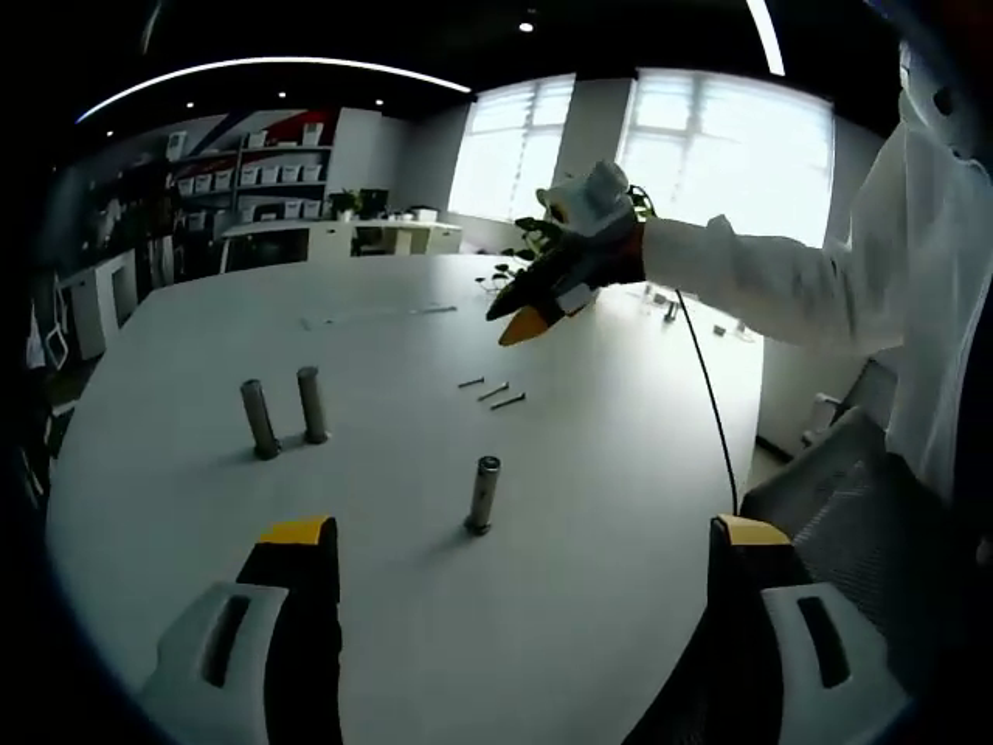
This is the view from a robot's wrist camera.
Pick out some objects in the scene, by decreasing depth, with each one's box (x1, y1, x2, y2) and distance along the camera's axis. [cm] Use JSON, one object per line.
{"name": "white storage box", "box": [281, 165, 301, 183], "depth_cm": 321.3}
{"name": "white storage box", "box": [303, 123, 324, 146], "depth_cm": 306.9}
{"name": "white desk", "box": [222, 219, 462, 272], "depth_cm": 230.1}
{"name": "metal cylinder", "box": [298, 366, 327, 444], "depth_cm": 21.8}
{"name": "metal cylinder", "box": [240, 379, 281, 459], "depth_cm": 20.8}
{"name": "metal cylinder", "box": [464, 456, 501, 535], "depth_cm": 18.5}

